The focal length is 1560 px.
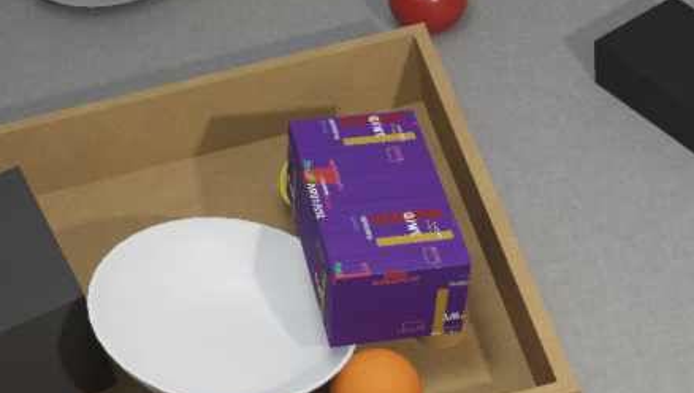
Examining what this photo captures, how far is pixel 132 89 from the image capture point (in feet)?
4.508

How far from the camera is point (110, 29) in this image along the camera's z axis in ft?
4.733

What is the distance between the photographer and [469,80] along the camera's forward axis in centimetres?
132.2

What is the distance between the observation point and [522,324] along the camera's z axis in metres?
1.069

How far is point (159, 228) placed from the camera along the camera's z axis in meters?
1.110

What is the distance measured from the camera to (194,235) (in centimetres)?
112.4

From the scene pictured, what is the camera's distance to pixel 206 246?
1.127m

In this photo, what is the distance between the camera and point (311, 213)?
106.0 cm

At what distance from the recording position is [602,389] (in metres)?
1.068
